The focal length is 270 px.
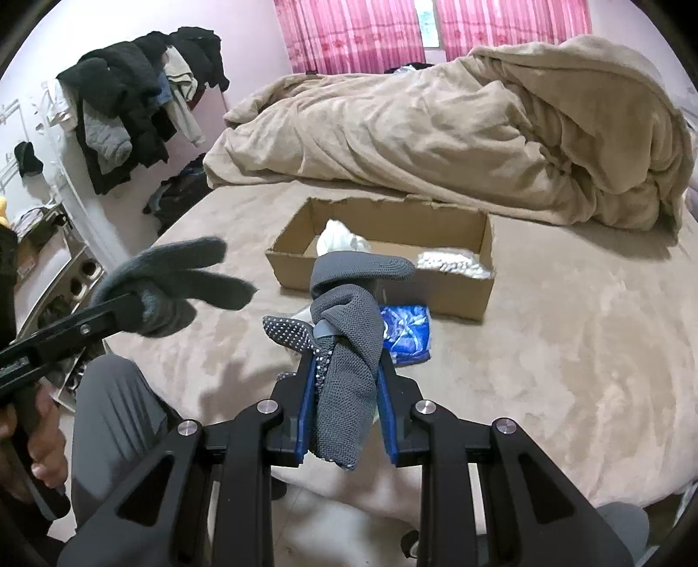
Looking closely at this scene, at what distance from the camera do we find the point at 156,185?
1349 mm

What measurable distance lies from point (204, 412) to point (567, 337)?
1.407ft

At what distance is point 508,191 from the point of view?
1.201 ft

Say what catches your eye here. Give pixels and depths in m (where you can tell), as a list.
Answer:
- beige bed [566, 348]: 0.216 m
- rack [131, 109]
- blue packet [405, 331]: 0.256 m
- open cardboard box [457, 292]: 0.246 m
- grey dotted grip glove [347, 348]: 0.103 m
- rumpled tan duvet [435, 131]: 0.379 m

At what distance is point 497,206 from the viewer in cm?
38.9

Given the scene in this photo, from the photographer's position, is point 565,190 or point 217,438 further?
point 565,190

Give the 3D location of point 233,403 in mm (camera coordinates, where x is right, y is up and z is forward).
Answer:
(-124, -130, 259)

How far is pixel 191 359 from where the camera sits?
0.997 feet

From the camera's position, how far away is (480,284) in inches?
8.95

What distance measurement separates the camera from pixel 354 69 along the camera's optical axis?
6.651 feet

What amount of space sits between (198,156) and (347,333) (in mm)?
2015

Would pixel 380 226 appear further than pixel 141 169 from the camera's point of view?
No

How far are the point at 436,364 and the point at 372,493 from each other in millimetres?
140

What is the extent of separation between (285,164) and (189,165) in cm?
141.5

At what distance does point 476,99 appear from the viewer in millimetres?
330

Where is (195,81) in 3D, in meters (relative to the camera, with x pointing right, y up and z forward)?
(-0.867, 1.185, 1.031)

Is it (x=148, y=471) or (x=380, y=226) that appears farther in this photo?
(x=380, y=226)

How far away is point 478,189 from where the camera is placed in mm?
390
